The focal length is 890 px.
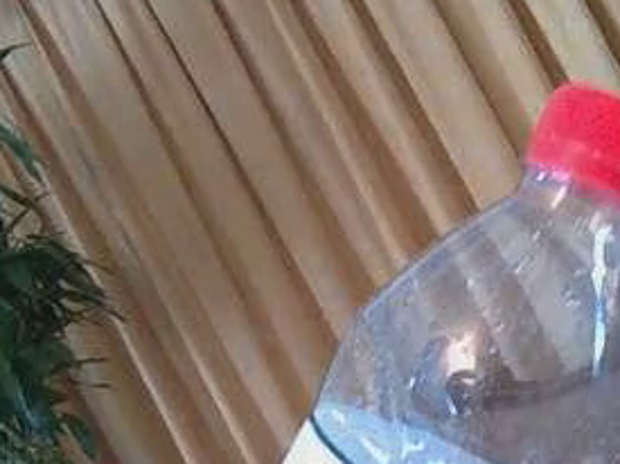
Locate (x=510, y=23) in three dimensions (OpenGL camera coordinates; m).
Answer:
(0.489, 0.504, -2.187)

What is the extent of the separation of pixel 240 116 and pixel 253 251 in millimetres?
381

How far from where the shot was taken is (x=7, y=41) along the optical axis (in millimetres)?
2755

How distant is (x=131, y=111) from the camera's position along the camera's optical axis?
103.64 inches

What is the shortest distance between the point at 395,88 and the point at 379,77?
5.2 centimetres

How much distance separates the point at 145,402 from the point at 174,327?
0.265 m

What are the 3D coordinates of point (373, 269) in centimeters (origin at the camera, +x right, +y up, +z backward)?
(17.2, -10.3, -239.8)

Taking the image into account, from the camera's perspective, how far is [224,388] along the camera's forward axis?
102.83 inches

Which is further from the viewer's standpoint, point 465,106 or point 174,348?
point 174,348

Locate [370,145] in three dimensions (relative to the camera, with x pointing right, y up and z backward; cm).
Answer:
(16.3, 22.7, -237.3)

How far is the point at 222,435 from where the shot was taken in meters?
2.652

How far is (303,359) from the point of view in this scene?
252.8 centimetres

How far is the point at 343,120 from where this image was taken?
2.393m

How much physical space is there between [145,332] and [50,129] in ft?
2.238

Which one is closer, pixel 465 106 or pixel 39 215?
pixel 465 106

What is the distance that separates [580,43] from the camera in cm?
211.0

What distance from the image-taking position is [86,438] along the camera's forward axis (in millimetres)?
2225

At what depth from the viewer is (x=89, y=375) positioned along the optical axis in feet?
9.037

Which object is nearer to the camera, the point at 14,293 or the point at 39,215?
the point at 14,293

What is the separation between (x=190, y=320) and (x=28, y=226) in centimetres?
58.0

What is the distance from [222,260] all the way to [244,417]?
0.473 metres
